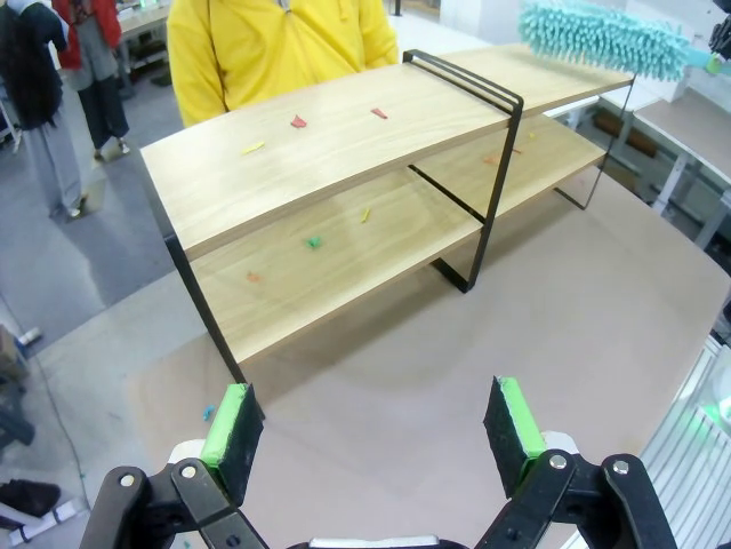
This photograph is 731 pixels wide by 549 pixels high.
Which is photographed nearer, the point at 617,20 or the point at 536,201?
the point at 617,20

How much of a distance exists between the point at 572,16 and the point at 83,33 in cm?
263.5

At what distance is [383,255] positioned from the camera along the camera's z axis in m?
0.554

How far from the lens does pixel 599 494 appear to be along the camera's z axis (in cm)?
8.7

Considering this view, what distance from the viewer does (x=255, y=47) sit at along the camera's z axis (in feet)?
2.054

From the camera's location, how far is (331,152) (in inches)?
15.39

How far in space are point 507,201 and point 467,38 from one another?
1.410 m

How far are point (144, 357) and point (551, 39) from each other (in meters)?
1.684

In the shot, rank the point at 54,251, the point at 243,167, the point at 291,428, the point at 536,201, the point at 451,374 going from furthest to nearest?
the point at 54,251 → the point at 536,201 → the point at 451,374 → the point at 291,428 → the point at 243,167

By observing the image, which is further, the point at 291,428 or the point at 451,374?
the point at 451,374

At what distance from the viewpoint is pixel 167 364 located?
0.618m

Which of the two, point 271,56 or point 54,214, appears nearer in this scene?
point 271,56

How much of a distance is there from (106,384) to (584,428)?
1.653 metres

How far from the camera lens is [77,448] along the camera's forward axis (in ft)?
4.061

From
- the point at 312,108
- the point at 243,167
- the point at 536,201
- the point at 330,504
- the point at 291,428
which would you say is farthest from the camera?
the point at 536,201

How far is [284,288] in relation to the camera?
51.8 centimetres

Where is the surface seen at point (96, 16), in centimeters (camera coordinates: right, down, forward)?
(-161.9, -158.8, 174.3)

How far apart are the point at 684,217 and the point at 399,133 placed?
8.360 ft

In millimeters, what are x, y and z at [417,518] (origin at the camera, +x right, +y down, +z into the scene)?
(68, 311, 479)

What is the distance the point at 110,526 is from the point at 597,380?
27.48 inches

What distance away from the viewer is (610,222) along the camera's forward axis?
2.758 feet

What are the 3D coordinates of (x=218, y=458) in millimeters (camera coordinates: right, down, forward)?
(-40, 49, 102)

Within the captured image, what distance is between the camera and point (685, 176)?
1940 mm
